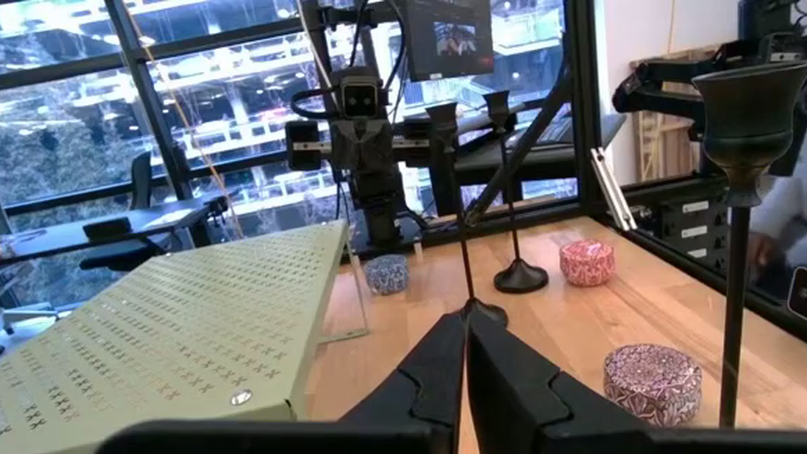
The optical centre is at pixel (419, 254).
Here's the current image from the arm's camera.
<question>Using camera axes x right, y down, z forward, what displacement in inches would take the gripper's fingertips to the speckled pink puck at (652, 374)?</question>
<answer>(6.0, 2.6, 8.0)</answer>
